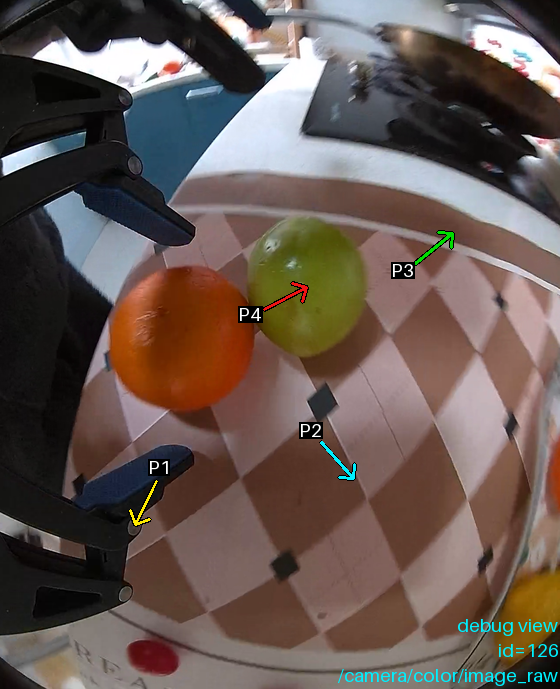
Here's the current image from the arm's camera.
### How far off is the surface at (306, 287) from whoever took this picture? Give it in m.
0.098m

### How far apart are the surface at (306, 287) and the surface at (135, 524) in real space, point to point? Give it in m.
0.101m

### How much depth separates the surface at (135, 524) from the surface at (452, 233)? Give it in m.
0.104m

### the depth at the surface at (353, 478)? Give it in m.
0.112m

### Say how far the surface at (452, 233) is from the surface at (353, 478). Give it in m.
0.185m

